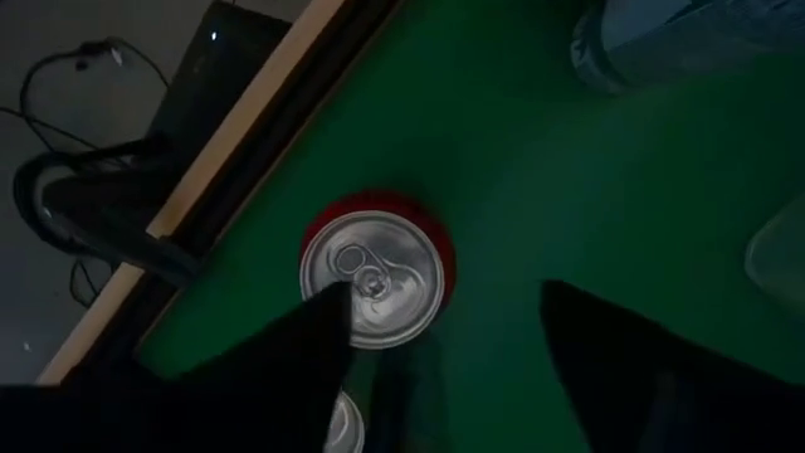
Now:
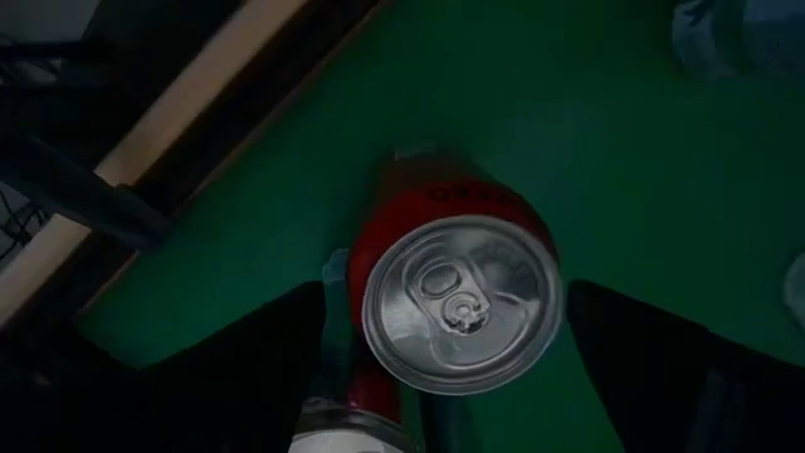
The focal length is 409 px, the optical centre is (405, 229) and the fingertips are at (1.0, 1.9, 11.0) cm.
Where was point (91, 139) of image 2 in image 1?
[144, 209]
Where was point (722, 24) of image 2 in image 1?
[596, 53]
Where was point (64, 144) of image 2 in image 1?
[127, 213]
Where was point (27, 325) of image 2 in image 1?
[99, 357]
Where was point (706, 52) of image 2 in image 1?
[597, 76]
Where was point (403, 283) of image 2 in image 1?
[328, 265]
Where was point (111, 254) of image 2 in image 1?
[160, 293]
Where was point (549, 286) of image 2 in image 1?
[432, 258]
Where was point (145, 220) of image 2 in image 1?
[181, 262]
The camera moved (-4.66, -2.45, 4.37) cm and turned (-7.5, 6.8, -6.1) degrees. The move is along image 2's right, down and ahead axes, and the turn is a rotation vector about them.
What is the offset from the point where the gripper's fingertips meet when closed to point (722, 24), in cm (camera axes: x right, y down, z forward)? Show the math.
Same point in image 1: (596, 53)
Lens distortion: small
Corrected for the turn = (596, 53) rotated by (7.5, -6.8, 6.1) degrees = (570, 16)
Parallax in x = 570 - 722 = -152 px
Pixels from centre = 570 - 405 = 165 px
Depth = (focal length · move right - pixels from centre · move ahead) / parallax = (409 · (-4.66) - 165 · 4.37) / (-152) = (-1905.94 - 721.05) / (-152) = -2626.99 / (-152) = 17.3 cm
Right of the camera ≈ 13.6 cm
Down from the camera ≈ -8.8 cm
Offset = (right, down, depth) - fingertips = (13.6, -8.8, 17.3) - (1.0, 1.9, 11.0) = (12.6, -10.7, 6.3) cm
Is that point where the fingertips would close? no
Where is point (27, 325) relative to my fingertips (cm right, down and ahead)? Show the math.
Same point in image 1: (99, 357)
Lens distortion: small
Corrected for the turn = (99, 357) rotated by (7.5, -6.8, 6.1) degrees = (16, 273)
Parallax in y = 273 - 325 = -52 px
Pixels from centre = 273 - 229 = 44 px
Depth = (focal length · move down - pixels from centre · move ahead) / parallax = (409 · (-2.45) - 44 · 4.37) / (-52) = (-1002.05 - 192.28) / (-52) = -1194.33 / (-52) = 23.0 cm
Right of the camera ≈ -21.6 cm
Down from the camera ≈ 5.4 cm
Offset = (right, down, depth) - fingertips = (-21.6, 5.4, 23.0) - (1.0, 1.9, 11.0) = (-22.6, 3.5, 12.0) cm
Is that point where the fingertips would close? no
